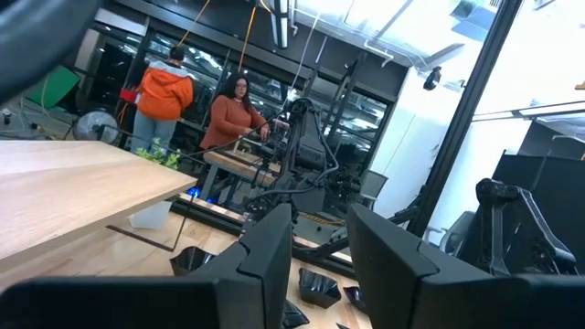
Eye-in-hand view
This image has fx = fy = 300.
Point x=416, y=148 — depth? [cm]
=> 432.4 cm
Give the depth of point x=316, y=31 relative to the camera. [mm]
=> 4512 mm
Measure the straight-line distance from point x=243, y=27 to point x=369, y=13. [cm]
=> 190.0 cm
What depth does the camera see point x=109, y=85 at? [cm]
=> 447.9 cm
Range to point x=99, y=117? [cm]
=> 351.4 cm
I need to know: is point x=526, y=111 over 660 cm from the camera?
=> No
